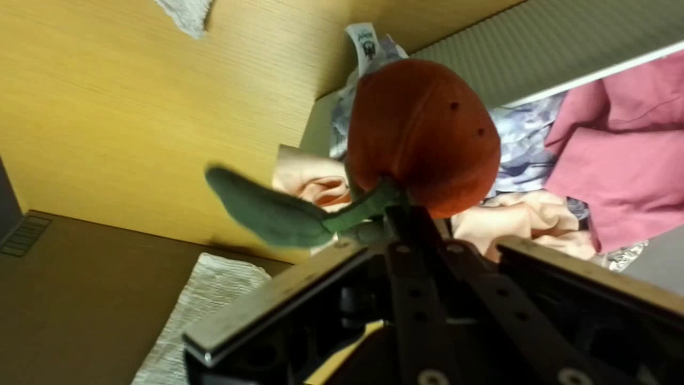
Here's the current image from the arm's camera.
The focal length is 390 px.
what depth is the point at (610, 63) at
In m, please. About 0.243 m
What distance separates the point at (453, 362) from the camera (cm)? About 7.2 cm
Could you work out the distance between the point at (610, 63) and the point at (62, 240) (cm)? About 74.2 cm
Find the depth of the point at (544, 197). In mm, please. About 352 mm
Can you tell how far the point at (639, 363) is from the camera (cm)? About 9.2 cm
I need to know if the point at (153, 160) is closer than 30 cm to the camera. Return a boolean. False
